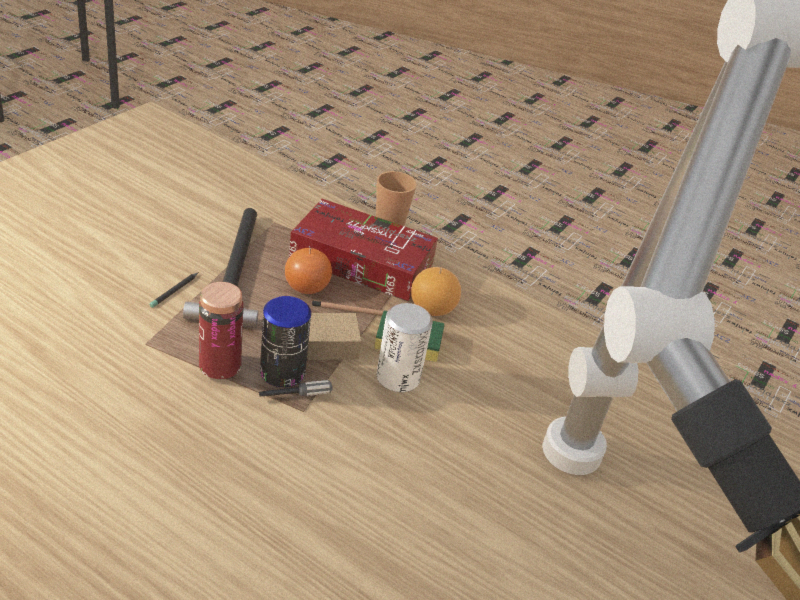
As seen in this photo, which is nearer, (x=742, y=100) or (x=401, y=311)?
(x=742, y=100)

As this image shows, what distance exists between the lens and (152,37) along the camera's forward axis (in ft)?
11.824

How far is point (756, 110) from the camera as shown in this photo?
77.8 centimetres

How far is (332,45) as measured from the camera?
378.5cm

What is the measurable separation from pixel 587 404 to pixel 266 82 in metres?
2.577

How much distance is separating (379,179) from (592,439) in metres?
0.611

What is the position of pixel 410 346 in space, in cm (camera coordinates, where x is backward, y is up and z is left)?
(-125.1, -6.5, -1.5)

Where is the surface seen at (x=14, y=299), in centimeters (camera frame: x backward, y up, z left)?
(-135.2, 0.1, 58.2)

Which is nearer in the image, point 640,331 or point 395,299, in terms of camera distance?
point 640,331

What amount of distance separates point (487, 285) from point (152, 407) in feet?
2.000

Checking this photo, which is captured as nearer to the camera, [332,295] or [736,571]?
[736,571]

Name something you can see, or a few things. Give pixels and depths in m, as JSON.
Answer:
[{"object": "jar", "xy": [220, 330], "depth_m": 1.214}, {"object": "can", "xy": [404, 347], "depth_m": 1.252}]

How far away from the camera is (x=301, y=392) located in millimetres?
1265

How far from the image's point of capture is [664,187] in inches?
127.24

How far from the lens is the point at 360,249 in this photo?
4.831 ft

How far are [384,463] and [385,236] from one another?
17.67 inches

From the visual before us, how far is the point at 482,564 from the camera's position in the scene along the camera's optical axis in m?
1.101

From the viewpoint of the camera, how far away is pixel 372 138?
321.3cm
